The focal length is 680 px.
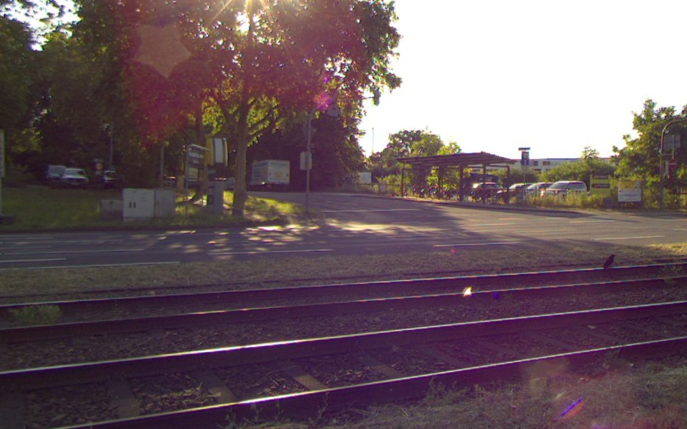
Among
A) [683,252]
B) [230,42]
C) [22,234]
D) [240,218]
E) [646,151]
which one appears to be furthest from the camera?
[646,151]

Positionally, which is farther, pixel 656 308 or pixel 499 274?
pixel 499 274

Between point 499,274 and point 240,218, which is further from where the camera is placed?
point 240,218

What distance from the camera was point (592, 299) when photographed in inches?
350

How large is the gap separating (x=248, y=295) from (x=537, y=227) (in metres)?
16.2

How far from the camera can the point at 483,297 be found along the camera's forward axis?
9228 millimetres

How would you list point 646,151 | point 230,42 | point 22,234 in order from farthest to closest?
point 646,151
point 230,42
point 22,234

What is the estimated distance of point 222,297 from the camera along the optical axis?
942cm

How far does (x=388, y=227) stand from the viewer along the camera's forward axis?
24.0m

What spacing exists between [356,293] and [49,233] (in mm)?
14174

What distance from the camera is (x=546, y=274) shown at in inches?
464

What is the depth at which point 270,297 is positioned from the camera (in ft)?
31.5

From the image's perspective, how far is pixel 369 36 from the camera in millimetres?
35851

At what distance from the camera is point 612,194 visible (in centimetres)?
4285

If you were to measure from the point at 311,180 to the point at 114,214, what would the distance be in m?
51.7

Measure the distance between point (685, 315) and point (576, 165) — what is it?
60.7m

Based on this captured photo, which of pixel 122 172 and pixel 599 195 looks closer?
pixel 599 195

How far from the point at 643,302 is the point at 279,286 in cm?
488

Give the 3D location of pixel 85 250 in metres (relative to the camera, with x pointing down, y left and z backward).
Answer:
(0.73, 5.58, -15.58)

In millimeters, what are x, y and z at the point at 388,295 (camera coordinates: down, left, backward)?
(995, -596, -8902)

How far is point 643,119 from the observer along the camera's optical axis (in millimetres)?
45266

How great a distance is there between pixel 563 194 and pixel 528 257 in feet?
107

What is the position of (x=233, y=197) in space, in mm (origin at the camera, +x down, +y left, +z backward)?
(-941, 6144, -39804)
